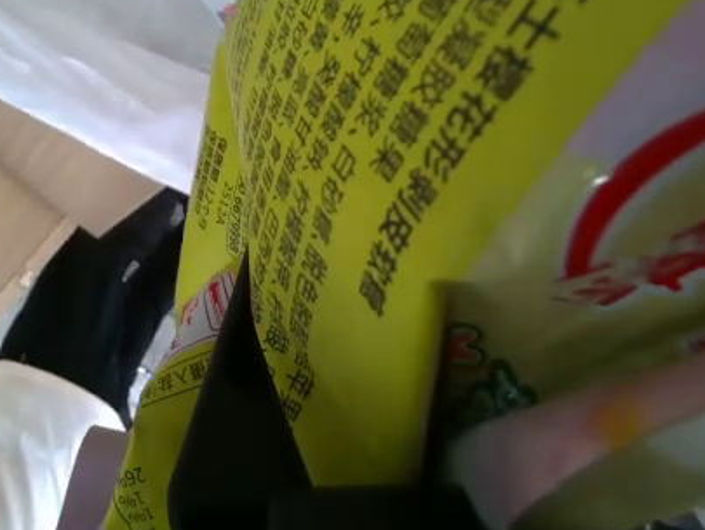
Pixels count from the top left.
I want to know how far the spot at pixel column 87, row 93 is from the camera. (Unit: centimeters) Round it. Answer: Approx. 43 cm.
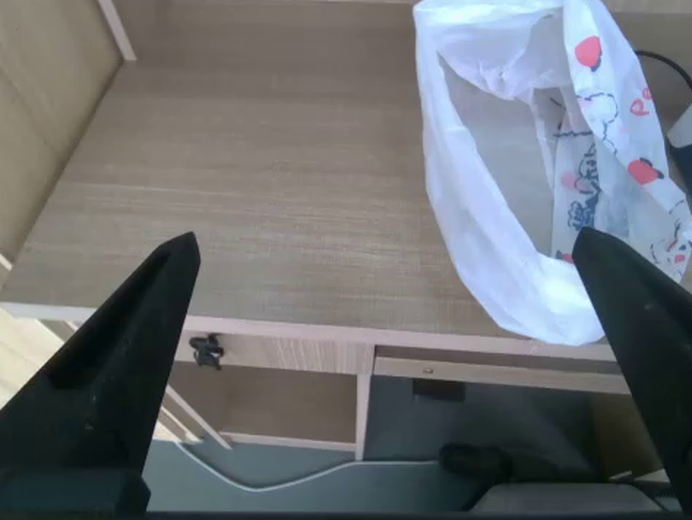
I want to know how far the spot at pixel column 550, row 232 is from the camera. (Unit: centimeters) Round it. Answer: Approx. 43 cm.
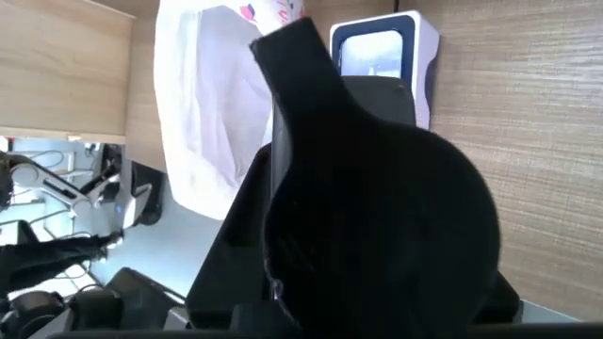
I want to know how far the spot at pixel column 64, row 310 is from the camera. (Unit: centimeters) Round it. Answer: Approx. 40 cm.
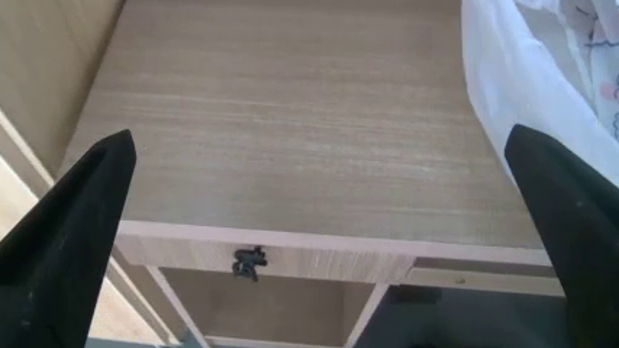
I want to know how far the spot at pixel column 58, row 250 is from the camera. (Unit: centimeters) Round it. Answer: Approx. 8 cm.
